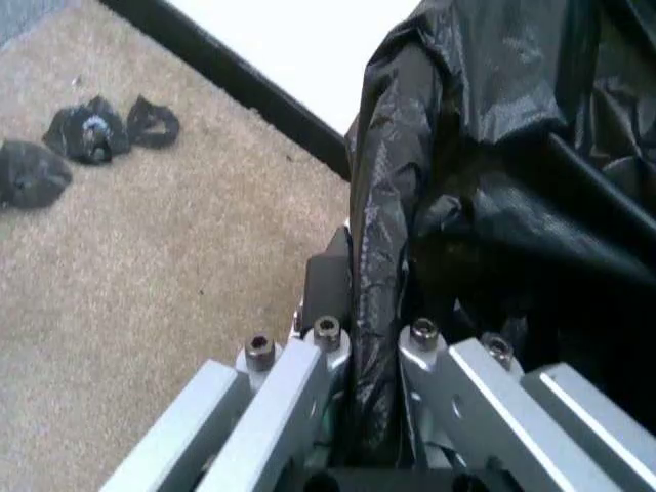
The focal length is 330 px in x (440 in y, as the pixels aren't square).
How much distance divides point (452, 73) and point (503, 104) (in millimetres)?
25

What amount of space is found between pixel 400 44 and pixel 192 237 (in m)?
0.334

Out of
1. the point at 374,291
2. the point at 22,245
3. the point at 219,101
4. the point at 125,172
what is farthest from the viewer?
the point at 219,101

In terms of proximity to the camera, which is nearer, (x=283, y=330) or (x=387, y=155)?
(x=387, y=155)

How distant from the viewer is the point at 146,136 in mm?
422

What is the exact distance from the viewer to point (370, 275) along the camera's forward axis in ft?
0.317

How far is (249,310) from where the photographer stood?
0.392 m

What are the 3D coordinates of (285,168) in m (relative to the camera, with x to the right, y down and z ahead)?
(-0.062, -0.091, 0.506)

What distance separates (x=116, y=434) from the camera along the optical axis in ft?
0.950

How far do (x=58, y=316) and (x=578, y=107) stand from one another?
1.334ft

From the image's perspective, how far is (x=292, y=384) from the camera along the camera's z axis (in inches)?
2.84

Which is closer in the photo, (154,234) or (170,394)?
(170,394)

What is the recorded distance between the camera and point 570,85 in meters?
0.140

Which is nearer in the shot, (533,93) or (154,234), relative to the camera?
(533,93)

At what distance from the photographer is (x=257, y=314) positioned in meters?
0.394

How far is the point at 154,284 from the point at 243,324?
0.101m

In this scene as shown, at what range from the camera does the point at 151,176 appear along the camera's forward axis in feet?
1.329

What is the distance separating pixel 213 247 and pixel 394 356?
35.0cm

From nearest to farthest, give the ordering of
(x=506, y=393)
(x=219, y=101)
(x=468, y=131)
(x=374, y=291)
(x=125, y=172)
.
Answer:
(x=506, y=393), (x=374, y=291), (x=468, y=131), (x=125, y=172), (x=219, y=101)

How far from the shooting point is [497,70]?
0.133m

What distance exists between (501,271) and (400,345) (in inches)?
3.47

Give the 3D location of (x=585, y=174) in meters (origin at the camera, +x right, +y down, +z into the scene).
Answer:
(0.105, -0.022, 0.134)

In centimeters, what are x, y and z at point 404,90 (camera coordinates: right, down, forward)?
(2.7, -4.1, 11.6)
